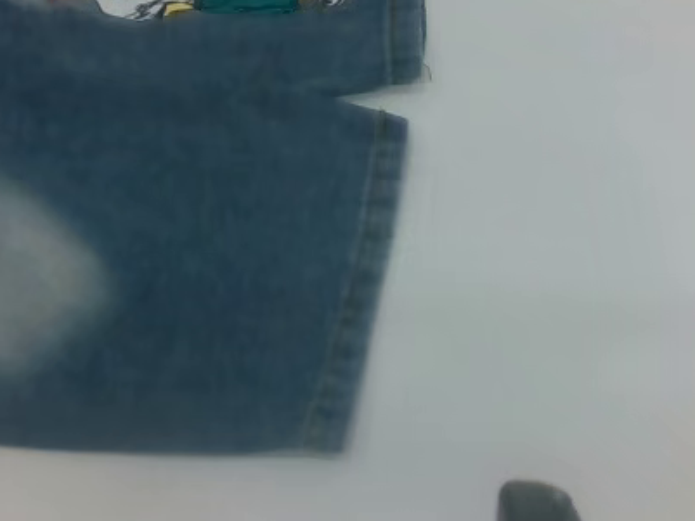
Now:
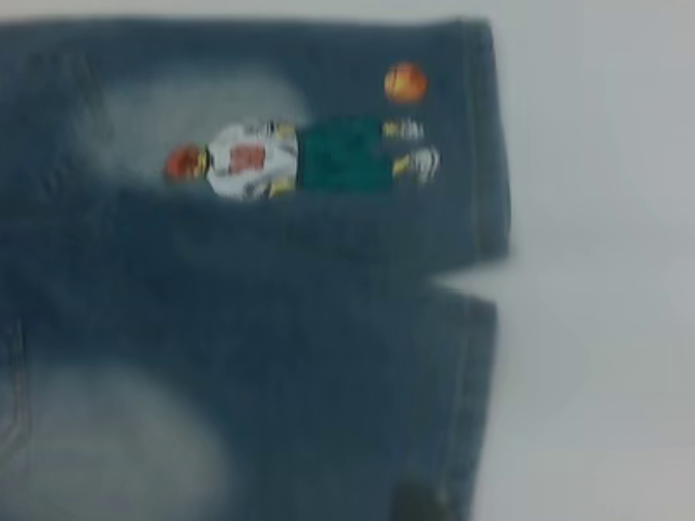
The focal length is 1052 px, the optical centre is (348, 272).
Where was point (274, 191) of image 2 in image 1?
[169, 12]
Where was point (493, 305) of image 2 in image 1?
[404, 121]
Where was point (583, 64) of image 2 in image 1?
out of view
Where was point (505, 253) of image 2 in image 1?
[417, 77]
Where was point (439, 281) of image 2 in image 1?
[347, 101]
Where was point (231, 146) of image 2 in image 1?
out of view
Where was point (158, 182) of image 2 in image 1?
[40, 2]
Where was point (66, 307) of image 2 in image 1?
out of view
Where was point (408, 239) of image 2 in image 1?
[314, 61]
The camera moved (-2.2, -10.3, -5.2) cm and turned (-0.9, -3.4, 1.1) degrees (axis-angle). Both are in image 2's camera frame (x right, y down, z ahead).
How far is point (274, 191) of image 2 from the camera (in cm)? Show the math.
Same point in image 1: (169, 12)
Lens distortion: small
Corrected for the turn = (169, 12) rotated by (0.9, 3.4, -1.1) degrees = (227, 0)
Disparity in y = 0 − 191 = -191 px
Pixels from centre = 0 − 272 = -272 px
Depth = (focal length × move down − pixels from centre × move ahead) ÷ disparity = (1052 × (-10.3) − (-272) × (-5.2)) ÷ (-191) = (-10835.6 − 1414.4) ÷ (-191) = -12250 ÷ (-191) = 64.1 cm
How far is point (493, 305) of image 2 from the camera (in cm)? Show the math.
Same point in image 1: (404, 121)
Lens distortion: small
Corrected for the turn = (404, 121) rotated by (0.9, 3.4, -1.1) degrees = (464, 102)
Disparity in y = 102 − 305 = -203 px
Pixels from centre = 102 − 272 = -170 px
Depth = (focal length × move down − pixels from centre × move ahead) ÷ disparity = (1052 × (-10.3) − (-170) × (-5.2)) ÷ (-203) = (-10835.6 − 884) ÷ (-203) = -11719.6 ÷ (-203) = 57.7 cm
